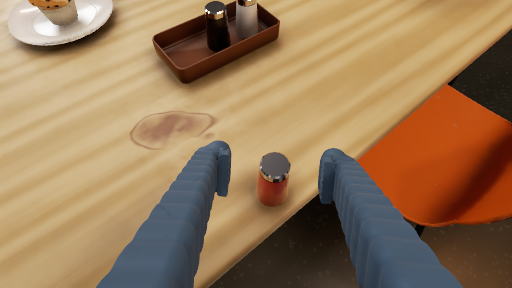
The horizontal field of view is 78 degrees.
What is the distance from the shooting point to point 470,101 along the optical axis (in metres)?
0.844

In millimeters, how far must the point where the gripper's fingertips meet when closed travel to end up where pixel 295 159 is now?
131

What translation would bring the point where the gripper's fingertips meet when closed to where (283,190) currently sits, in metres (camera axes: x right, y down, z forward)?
(0.014, 0.028, 0.060)

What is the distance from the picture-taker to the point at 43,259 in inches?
13.83

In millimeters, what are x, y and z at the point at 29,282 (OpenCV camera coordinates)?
(-244, 149, 338)

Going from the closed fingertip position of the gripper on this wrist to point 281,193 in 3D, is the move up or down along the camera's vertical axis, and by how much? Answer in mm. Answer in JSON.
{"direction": "down", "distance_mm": 32}

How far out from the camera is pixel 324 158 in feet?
0.906

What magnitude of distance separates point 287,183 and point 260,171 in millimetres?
39

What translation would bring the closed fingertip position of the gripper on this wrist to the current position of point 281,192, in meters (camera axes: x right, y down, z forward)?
(0.011, 0.031, 0.060)

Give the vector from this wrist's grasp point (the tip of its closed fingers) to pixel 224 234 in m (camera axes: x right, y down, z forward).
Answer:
(-0.055, 0.081, 0.068)

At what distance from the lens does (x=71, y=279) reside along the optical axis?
1.116 ft

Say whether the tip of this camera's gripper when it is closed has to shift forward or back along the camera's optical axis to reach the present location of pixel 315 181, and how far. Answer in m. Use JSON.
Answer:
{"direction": "forward", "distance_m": 0.108}

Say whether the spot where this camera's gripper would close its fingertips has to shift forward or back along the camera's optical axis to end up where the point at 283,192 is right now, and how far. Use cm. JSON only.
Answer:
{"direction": "forward", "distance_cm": 6.5}

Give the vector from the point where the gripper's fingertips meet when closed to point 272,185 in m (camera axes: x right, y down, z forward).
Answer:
(0.000, 0.020, 0.044)

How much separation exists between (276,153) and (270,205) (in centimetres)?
7.4

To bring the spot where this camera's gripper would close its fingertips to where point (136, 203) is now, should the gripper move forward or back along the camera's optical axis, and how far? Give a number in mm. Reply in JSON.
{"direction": "forward", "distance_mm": 88}

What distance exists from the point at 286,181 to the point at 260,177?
0.029 metres

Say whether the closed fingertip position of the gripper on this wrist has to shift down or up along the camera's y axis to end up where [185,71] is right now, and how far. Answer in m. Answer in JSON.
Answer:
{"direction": "up", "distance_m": 0.135}

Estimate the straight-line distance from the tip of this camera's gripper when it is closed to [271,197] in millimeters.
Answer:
76

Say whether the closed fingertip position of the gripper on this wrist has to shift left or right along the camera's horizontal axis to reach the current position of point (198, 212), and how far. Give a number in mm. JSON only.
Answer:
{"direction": "left", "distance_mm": 45}
